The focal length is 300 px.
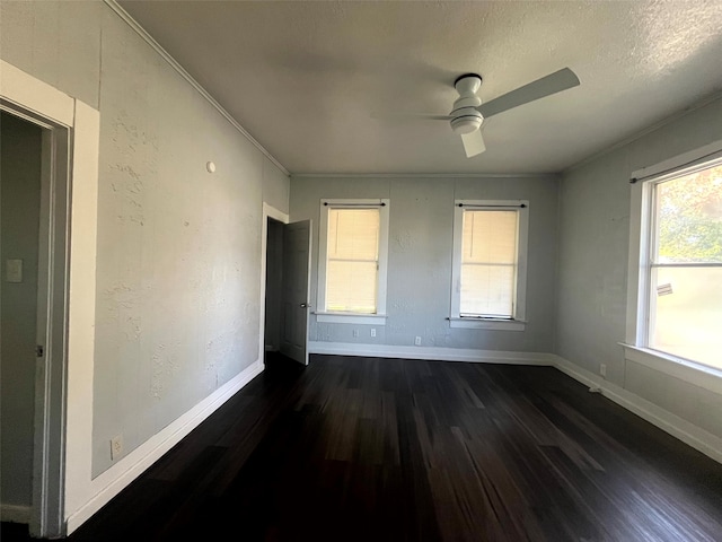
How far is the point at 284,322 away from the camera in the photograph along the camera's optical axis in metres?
4.37

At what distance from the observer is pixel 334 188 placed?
4.48 m

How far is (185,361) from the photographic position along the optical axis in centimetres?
226

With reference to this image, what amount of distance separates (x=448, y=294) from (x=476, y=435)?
2222 millimetres

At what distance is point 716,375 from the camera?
2.16m

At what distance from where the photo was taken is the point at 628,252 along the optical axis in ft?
9.77

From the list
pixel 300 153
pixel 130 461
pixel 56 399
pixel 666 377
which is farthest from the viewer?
pixel 300 153

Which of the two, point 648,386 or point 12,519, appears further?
point 648,386

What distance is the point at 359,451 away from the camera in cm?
212

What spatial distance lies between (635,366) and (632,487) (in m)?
1.49

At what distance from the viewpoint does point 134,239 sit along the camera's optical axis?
175 centimetres

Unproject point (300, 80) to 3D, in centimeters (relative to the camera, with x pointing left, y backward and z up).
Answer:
(44, -215, 138)

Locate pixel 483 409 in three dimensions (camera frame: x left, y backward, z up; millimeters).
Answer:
(-1174, -2832, -1325)

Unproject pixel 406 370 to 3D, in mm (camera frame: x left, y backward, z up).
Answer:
(-597, -3857, -1304)

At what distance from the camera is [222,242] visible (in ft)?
9.02

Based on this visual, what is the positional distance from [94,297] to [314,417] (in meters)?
1.85

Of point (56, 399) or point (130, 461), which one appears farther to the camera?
point (130, 461)

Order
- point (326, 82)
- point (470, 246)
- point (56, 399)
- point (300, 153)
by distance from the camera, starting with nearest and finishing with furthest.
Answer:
point (56, 399)
point (326, 82)
point (300, 153)
point (470, 246)

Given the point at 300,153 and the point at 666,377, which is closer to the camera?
the point at 666,377

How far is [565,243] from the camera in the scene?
159 inches

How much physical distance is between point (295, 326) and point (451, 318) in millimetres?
2265

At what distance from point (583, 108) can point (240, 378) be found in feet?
13.4

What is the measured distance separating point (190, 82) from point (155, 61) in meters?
0.32
